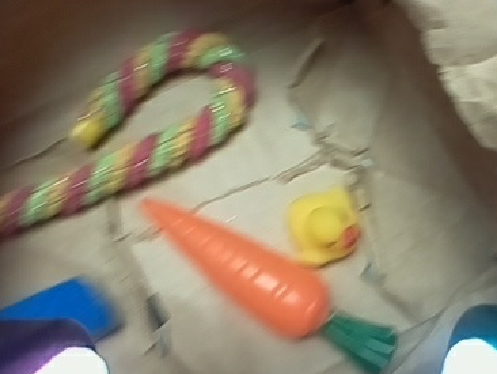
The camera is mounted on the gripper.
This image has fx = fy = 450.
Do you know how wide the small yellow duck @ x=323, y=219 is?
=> about 3.0 centimetres
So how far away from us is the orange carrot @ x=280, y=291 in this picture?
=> about 18.8 centimetres
